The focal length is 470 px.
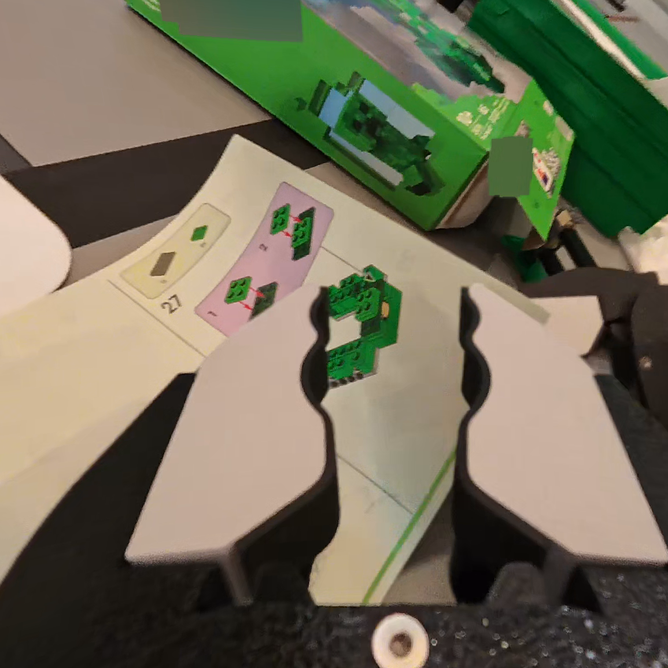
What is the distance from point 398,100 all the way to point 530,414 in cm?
26.4

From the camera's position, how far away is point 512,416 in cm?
8.0

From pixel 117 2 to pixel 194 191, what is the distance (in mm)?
176

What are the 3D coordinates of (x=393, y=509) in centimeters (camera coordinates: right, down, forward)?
(2.9, 7.8, 20.8)

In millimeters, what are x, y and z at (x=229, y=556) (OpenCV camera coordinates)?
(-13, 29, 65)

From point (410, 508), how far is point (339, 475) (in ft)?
0.12

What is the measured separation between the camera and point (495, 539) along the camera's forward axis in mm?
69

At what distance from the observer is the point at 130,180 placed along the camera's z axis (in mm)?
254

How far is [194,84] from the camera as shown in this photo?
321 mm

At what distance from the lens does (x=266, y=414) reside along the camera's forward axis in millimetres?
86

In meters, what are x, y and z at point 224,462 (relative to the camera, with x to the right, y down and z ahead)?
(-0.017, 0.021, 0.078)

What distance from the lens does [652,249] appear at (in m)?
0.46

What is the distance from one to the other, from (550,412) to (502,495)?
0.070 ft

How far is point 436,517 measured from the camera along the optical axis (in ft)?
0.71

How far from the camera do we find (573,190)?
1.585ft

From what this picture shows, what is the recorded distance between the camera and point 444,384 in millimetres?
183

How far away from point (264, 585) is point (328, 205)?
184 mm
